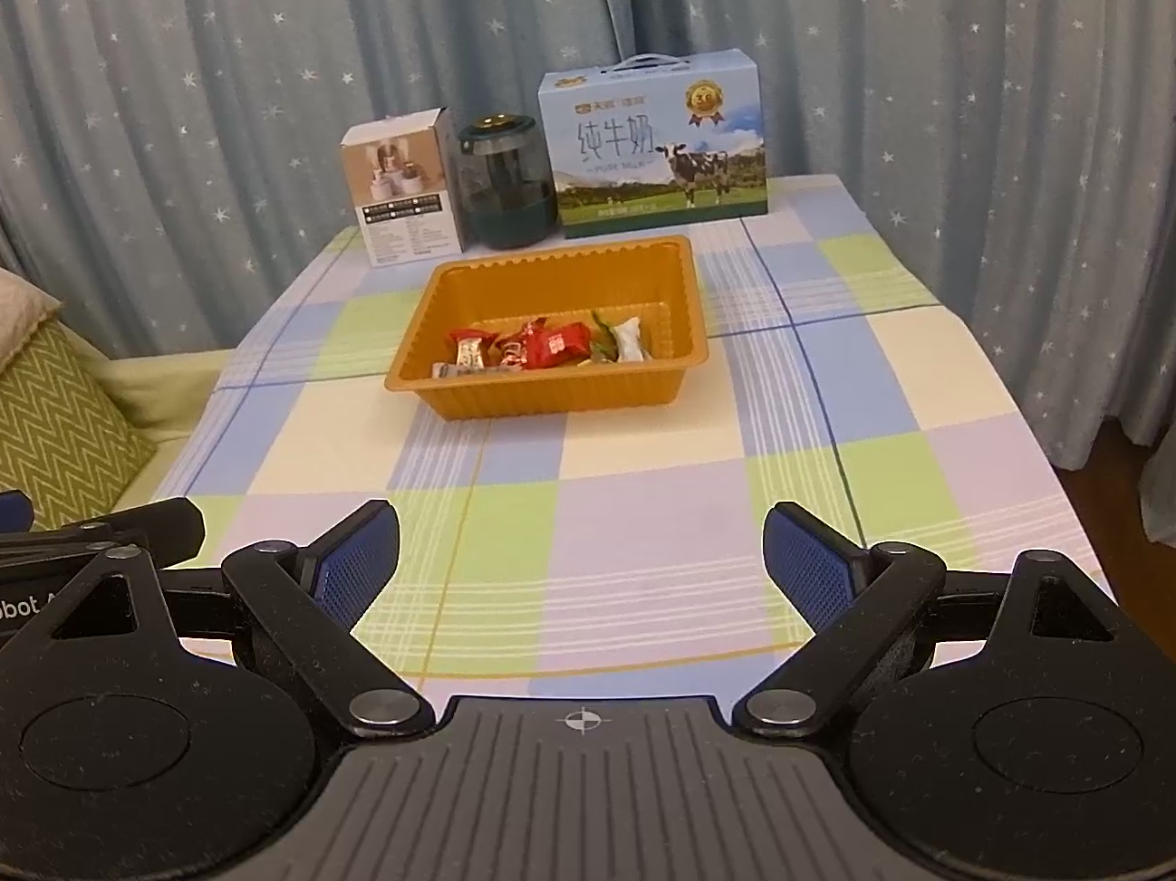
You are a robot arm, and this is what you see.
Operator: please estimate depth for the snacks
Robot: 64.3 cm.
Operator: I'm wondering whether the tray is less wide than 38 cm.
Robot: Yes.
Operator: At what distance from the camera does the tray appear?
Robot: 58.6 cm.
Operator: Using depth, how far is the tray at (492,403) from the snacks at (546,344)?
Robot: 8.8 cm.
